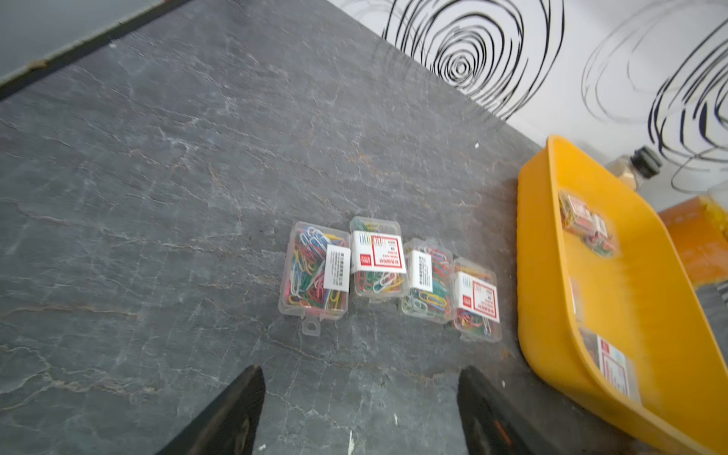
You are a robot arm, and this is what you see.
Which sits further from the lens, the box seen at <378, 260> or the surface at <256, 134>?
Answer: the surface at <256, 134>
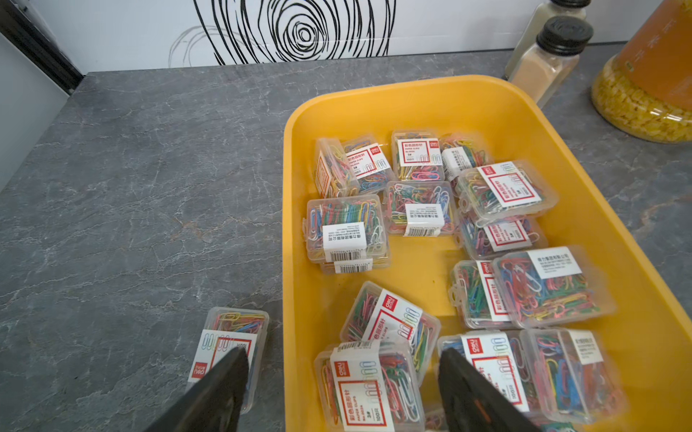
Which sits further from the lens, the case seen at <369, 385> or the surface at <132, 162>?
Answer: the surface at <132, 162>
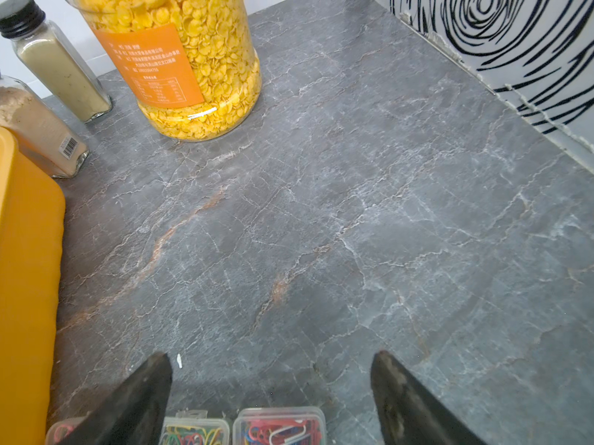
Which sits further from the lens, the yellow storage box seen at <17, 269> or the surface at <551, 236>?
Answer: the surface at <551, 236>
